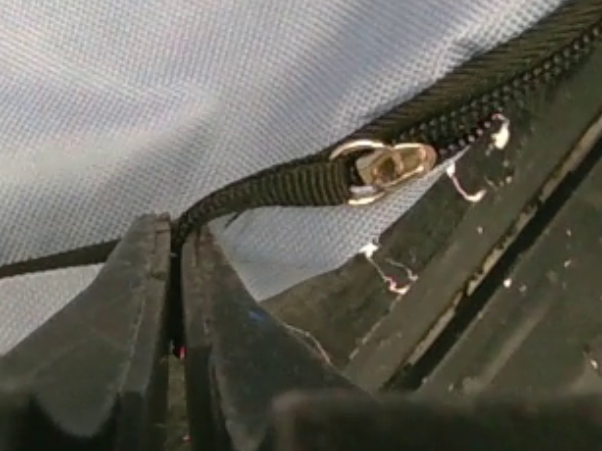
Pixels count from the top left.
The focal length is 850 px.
Comparing the surface at (x=269, y=344) with the surface at (x=506, y=346), the object at greater depth is the surface at (x=506, y=346).
Comparing the surface at (x=383, y=408) with the surface at (x=248, y=381), the object at greater depth is the surface at (x=248, y=381).
Comparing the surface at (x=593, y=383) with the surface at (x=189, y=138), the object at greater depth is the surface at (x=593, y=383).
The depth of the surface at (x=481, y=99) is 143mm.
